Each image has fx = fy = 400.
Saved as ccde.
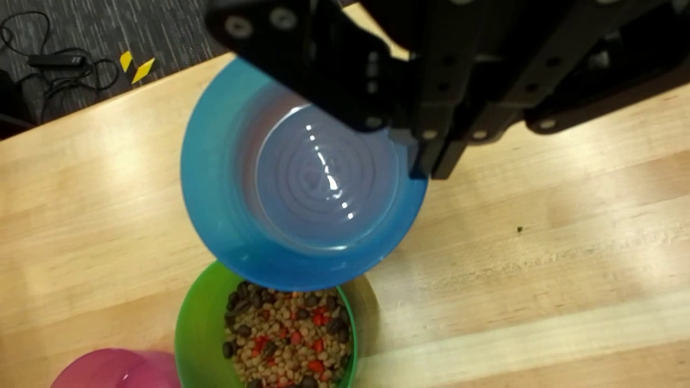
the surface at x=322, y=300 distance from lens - 14.5 in.
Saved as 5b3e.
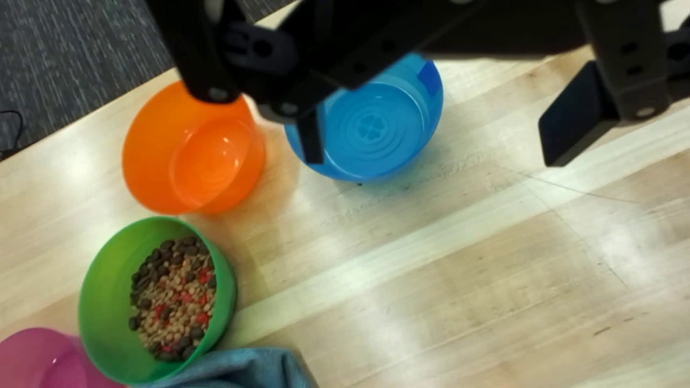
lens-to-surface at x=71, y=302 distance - 18.3 in.
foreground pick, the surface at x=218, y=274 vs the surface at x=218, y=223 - The surface at x=218, y=274.
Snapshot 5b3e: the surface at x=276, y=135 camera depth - 17.5 in.
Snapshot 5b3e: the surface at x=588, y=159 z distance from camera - 14.7 in.
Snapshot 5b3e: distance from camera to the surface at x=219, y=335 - 15.5 in.
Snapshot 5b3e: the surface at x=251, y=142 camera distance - 16.0 in.
